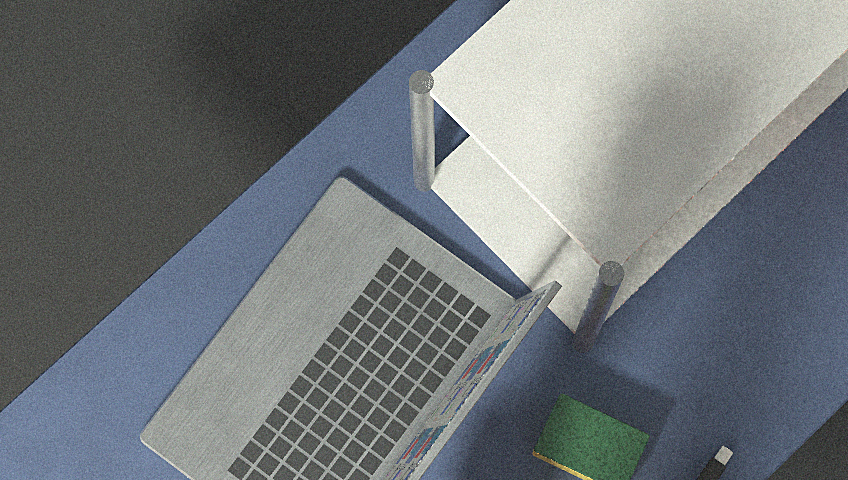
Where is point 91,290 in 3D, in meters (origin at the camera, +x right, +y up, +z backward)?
(-0.420, -0.064, -2.608)

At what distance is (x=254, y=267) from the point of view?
1965mm

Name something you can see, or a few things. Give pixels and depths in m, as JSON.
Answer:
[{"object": "laptop", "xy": [344, 355], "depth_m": 1.934}, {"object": "sponge", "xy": [589, 442], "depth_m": 1.887}]

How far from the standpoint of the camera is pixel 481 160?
6.471 ft

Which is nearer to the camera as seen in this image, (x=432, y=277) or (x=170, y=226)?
(x=432, y=277)

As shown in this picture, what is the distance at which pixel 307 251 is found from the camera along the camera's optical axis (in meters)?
1.956

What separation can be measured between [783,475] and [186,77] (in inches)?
35.87

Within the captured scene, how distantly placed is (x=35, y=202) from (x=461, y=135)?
835mm

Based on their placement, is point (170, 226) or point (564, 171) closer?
point (564, 171)

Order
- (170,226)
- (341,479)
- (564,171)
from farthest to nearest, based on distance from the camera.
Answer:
(170,226), (341,479), (564,171)

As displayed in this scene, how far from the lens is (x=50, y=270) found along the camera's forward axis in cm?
261.4

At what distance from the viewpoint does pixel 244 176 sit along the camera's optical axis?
263.8cm

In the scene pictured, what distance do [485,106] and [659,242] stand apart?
365 millimetres

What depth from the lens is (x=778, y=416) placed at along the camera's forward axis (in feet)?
6.337

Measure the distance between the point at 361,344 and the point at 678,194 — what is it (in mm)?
420

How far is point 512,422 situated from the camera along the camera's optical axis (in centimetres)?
193.2

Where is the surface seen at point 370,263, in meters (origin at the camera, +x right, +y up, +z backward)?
(-0.051, -0.022, -1.953)

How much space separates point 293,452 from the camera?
6.281 feet
